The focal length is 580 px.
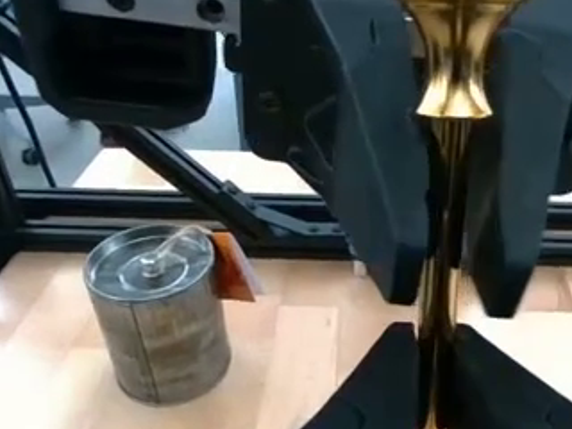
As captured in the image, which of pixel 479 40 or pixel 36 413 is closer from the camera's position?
pixel 479 40

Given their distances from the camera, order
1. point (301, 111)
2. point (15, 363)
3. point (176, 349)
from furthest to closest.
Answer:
1. point (15, 363)
2. point (176, 349)
3. point (301, 111)

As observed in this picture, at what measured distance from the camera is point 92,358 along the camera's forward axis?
41.9cm

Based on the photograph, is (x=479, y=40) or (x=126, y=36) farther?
(x=126, y=36)

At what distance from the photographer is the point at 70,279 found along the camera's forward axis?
0.495 metres

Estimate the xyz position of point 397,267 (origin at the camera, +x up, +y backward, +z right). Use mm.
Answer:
(-8, -89, 18)

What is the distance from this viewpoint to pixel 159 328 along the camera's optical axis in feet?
1.124

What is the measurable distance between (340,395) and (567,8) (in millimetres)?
77

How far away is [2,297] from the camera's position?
1.579 ft

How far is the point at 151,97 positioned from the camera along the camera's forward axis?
0.500 feet

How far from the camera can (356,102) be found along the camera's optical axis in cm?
10.1

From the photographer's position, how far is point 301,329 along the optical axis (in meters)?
0.426

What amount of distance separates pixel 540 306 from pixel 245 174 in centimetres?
31.9

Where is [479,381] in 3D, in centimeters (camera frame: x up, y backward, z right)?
(-2.3, -7.5, 2.6)

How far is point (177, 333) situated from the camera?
1.143ft

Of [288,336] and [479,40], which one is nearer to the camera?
[479,40]

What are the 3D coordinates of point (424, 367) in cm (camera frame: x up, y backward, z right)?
(-2.5, -9.3, 2.3)

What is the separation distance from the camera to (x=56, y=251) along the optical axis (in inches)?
20.78

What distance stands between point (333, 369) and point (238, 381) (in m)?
0.064

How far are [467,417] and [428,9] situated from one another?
0.196 feet

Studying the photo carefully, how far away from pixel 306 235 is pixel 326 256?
0.97 inches

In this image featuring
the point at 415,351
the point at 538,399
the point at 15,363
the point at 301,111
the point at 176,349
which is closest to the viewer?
the point at 538,399

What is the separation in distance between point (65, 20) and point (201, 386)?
0.279 meters
